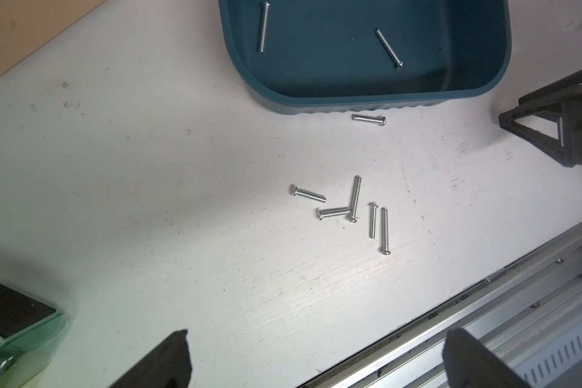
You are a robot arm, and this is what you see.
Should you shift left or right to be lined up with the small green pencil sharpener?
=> Left
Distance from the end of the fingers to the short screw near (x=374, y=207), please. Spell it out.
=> Eighteen centimetres
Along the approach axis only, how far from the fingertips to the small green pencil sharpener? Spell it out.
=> Five centimetres
